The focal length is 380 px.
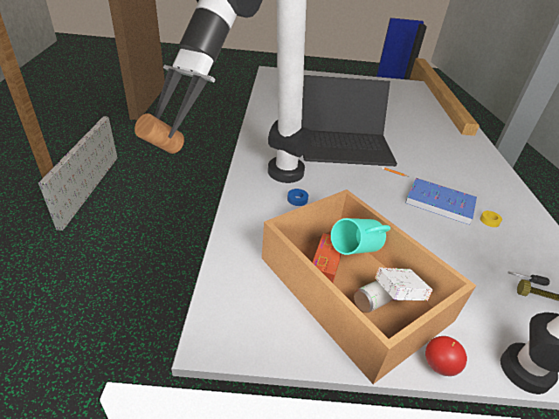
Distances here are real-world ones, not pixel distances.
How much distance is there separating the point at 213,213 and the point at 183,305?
0.693 m

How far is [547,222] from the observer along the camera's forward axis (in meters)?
1.149

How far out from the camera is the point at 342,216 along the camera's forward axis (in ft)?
3.350

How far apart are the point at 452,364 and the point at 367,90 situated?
1.066 metres

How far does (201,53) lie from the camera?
2.201ft

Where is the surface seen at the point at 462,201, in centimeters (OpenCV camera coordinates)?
(56.0, -2.5, 116.3)

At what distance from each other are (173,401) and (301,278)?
1.364 ft

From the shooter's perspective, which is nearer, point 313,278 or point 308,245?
point 313,278

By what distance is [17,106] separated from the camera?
1930mm

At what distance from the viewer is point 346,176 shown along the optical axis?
1264mm

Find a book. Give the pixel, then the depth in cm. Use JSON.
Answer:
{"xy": [442, 201], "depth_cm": 115.5}

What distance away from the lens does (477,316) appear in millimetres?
851

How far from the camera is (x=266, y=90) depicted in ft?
5.931

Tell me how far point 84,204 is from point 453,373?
2.228m

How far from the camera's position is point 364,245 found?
2.713 ft

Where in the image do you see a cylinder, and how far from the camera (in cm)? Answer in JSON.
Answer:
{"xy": [158, 133], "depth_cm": 65.9}

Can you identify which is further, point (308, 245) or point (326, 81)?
point (326, 81)

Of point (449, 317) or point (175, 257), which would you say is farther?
point (175, 257)

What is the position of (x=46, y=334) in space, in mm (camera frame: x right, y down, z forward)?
(-992, 534, 1619)

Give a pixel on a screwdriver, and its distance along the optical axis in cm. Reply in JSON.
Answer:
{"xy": [534, 278], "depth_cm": 93.3}
